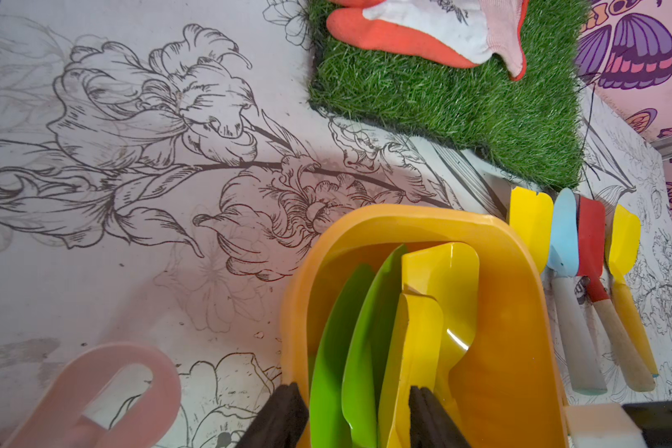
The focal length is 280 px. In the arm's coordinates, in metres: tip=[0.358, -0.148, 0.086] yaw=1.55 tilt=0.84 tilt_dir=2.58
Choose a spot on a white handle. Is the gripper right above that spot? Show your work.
White handle: pixel (588, 382)
Where the gripper would land: (320, 381)
Gap right in the picture ≈ 0.268 m
Gap up in the picture ≈ -0.032 m
Picture right, in the arm's axes = (cos(yaw), sin(yaw)) = (cos(1.55), sin(1.55)) = (0.021, 1.000)
Picture up, in the arm's axes = (-sin(yaw), cos(yaw)) = (-1.000, 0.021)
Move = gap right * picture right + gap up * picture up = 0.268 * (0.021, 1.000) + (-0.032) * (-1.000, 0.021) = (0.038, 0.267) m
New position = tip + move = (0.358, -0.148) + (0.038, 0.267) = (0.396, 0.119) m
Length of the move = sqrt(0.038^2 + 0.267^2) = 0.270 m
Lined up (within 0.02 m)? 0.270 >= 0.02, so no
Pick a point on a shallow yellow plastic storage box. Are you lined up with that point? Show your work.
Shallow yellow plastic storage box: pixel (505, 382)
Where the gripper would land: (320, 381)
Gap right in the picture ≈ 0.122 m
Gap up in the picture ≈ -0.013 m
Picture right, in the arm's axes = (cos(yaw), sin(yaw)) = (cos(1.55), sin(1.55)) = (0.021, 1.000)
Picture up, in the arm's axes = (-sin(yaw), cos(yaw)) = (-1.000, 0.021)
Move = gap right * picture right + gap up * picture up = 0.122 * (0.021, 1.000) + (-0.013) * (-1.000, 0.021) = (0.016, 0.122) m
New position = tip + move = (0.358, -0.148) + (0.016, 0.122) = (0.374, -0.026) m
Length of the move = sqrt(0.016^2 + 0.122^2) = 0.123 m
Lined up (within 0.02 m)? 0.123 >= 0.02, so no
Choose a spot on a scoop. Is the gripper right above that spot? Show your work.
Scoop: pixel (638, 377)
Where the gripper would land: (320, 381)
Gap right in the picture ≈ 0.347 m
Gap up in the picture ≈ -0.035 m
Picture right, in the arm's axes = (cos(yaw), sin(yaw)) = (cos(1.55), sin(1.55)) = (0.021, 1.000)
Picture up, in the arm's axes = (-sin(yaw), cos(yaw)) = (-1.000, 0.021)
Move = gap right * picture right + gap up * picture up = 0.347 * (0.021, 1.000) + (-0.035) * (-1.000, 0.021) = (0.042, 0.346) m
New position = tip + move = (0.358, -0.148) + (0.042, 0.346) = (0.400, 0.198) m
Length of the move = sqrt(0.042^2 + 0.346^2) = 0.349 m
Lined up (within 0.02 m)? 0.349 >= 0.02, so no
